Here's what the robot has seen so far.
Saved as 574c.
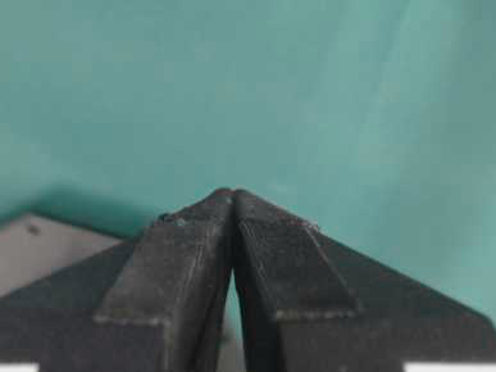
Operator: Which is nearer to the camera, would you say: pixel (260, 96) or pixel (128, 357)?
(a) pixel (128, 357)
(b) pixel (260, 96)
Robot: a
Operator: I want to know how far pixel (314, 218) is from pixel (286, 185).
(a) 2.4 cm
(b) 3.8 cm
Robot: a
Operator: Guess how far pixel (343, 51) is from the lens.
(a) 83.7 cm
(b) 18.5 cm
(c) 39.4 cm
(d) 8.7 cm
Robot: c
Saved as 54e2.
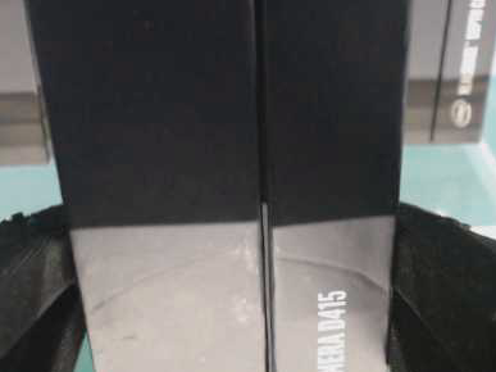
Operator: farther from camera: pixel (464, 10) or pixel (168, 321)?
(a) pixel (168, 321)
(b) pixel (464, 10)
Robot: b
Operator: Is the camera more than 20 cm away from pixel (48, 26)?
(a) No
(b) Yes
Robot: a
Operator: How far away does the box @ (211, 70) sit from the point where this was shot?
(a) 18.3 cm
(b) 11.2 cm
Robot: b
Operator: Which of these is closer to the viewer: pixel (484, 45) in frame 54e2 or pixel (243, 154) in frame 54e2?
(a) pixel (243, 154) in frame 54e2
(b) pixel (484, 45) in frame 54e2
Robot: a
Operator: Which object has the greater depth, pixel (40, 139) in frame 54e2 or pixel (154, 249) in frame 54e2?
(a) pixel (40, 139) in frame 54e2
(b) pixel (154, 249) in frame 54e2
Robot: a
